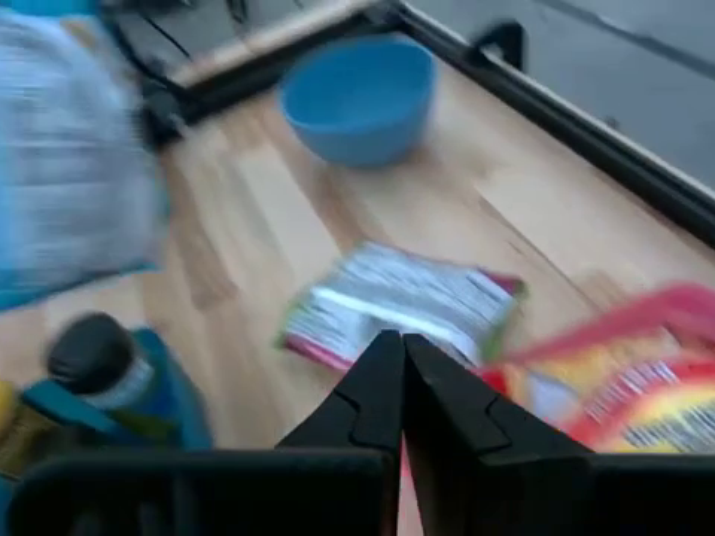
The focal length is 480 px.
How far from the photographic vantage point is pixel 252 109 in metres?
0.595

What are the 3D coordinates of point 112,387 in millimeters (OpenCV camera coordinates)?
(-138, 67, 271)

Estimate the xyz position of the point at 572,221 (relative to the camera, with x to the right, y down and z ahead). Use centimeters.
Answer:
(17.1, -3.7, 38.5)

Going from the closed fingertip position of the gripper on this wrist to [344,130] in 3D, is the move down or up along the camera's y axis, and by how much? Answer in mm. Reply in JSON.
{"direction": "up", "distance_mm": 133}

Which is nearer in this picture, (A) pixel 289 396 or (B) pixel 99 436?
(B) pixel 99 436

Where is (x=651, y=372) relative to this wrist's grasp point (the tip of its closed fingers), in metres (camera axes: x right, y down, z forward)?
(0.129, 0.031, 0.120)

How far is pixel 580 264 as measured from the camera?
14.13 inches

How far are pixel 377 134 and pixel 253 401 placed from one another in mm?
236

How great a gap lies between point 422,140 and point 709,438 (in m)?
0.360

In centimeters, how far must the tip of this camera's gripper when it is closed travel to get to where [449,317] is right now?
19.9

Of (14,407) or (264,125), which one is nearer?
(14,407)

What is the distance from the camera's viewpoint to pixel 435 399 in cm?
7.3

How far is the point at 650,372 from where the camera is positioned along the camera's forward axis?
0.229m

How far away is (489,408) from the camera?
69 millimetres

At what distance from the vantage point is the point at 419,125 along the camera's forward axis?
0.434 m

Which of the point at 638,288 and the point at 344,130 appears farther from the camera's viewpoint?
the point at 344,130

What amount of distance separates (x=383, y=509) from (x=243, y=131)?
576 mm

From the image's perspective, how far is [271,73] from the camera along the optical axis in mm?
610

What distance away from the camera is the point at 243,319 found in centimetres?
39.3

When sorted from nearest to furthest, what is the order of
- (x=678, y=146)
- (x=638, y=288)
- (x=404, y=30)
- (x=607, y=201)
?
(x=638, y=288)
(x=607, y=201)
(x=404, y=30)
(x=678, y=146)

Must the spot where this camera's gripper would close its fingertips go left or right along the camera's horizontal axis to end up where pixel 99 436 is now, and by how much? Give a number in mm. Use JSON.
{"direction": "left", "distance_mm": 158}

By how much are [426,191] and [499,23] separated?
0.743ft

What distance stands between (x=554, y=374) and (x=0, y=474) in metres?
0.302

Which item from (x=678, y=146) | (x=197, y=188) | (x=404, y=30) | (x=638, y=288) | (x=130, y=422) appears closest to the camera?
(x=130, y=422)

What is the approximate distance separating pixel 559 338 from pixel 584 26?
241.7 cm

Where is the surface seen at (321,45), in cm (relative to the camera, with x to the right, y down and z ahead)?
(-4.8, -29.3, 63.8)

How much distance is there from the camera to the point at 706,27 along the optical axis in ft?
6.515
